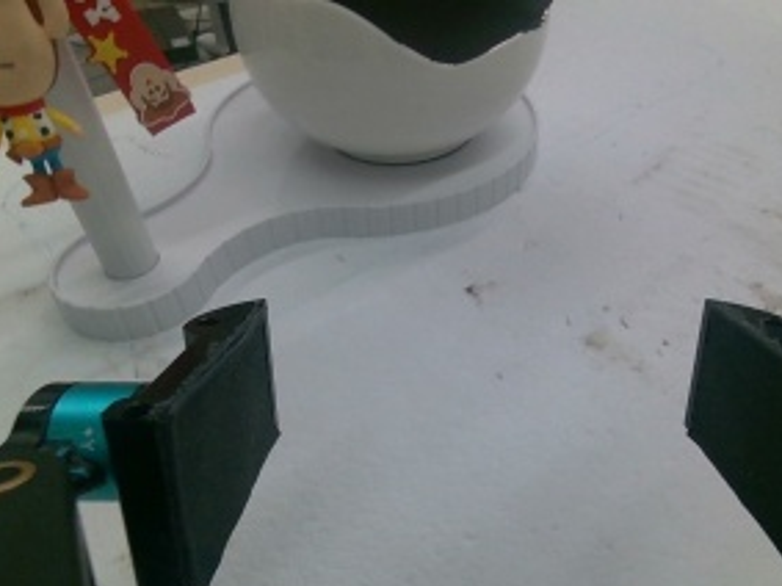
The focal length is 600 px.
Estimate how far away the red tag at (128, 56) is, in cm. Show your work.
Actual span ≈ 1.5 cm
Edge pixels: (109, 70), (152, 41)
Span in the image = √((152 − 109)² + (70 − 41)²) = 52 px
Distance from the camera = focal length × actual span ÷ span in the image = 600 × 1.5 ÷ 52 = 17.3 cm
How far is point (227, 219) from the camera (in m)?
0.25
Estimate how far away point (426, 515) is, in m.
0.17
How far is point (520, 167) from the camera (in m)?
0.28
